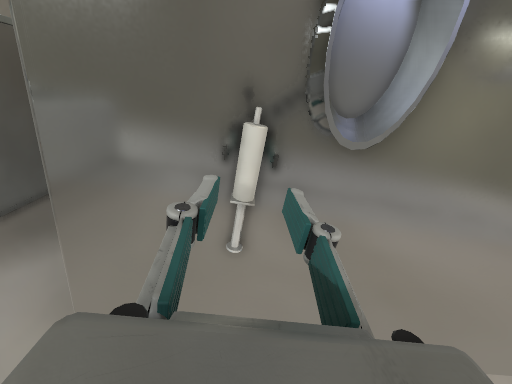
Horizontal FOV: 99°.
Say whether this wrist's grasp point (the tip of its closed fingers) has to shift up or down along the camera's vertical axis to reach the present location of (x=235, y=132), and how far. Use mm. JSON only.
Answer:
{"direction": "up", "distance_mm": 72}

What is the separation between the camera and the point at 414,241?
29.0cm

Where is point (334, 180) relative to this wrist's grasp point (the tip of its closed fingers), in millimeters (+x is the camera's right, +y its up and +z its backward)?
(93, 23, -79)

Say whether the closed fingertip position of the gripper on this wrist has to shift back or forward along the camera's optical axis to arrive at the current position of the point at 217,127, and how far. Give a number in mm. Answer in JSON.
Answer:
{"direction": "forward", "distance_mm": 51}

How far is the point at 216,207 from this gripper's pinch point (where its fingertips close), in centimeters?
10.0

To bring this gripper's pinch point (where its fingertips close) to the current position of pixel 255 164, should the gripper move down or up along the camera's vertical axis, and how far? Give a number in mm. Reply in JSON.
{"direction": "up", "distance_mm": 37}

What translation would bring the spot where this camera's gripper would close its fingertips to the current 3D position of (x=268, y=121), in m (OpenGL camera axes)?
(0.016, 0.082, -0.050)

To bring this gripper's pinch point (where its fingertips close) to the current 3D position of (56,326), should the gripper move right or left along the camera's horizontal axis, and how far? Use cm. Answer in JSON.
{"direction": "left", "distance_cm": 3.6}

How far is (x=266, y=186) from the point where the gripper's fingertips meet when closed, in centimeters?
8.2

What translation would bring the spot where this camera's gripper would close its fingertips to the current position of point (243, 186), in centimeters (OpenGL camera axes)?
(-1.0, 1.5, -5.3)

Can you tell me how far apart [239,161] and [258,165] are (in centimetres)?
2.0

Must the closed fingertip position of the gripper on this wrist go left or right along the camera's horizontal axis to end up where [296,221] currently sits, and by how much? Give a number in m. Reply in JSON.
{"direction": "right", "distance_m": 0.031}

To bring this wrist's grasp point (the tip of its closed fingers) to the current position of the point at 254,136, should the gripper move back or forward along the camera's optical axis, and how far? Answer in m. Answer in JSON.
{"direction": "forward", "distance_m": 0.033}

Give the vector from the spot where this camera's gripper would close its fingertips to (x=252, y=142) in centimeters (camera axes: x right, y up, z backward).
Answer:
(-0.1, 5.7, -3.5)

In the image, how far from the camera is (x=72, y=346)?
0.04 metres

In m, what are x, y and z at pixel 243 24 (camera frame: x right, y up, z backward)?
(-0.011, 0.146, -0.189)

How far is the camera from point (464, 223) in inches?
11.07

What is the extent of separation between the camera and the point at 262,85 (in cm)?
20.9

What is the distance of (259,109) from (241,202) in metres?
0.10
